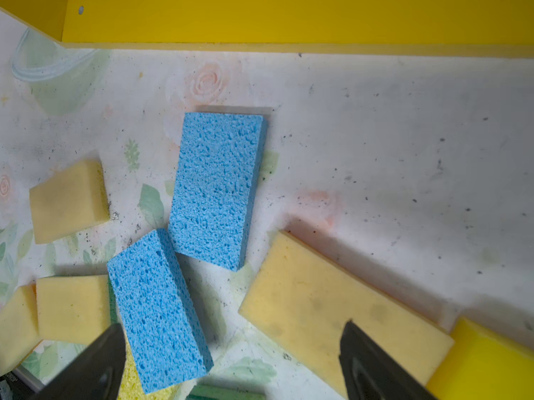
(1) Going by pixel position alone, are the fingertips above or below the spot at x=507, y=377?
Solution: Above.
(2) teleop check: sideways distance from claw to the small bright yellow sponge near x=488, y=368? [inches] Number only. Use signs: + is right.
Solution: +5.4
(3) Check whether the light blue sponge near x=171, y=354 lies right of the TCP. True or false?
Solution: False.
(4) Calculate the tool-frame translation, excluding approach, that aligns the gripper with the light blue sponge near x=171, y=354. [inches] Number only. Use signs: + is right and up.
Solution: [-2.0, -4.5]
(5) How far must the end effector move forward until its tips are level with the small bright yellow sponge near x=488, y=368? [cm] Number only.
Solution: 1.1
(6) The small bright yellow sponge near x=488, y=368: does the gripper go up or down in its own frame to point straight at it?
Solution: down
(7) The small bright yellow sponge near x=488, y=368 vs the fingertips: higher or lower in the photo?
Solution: Lower.
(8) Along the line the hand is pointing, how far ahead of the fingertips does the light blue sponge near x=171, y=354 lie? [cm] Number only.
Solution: 6.5
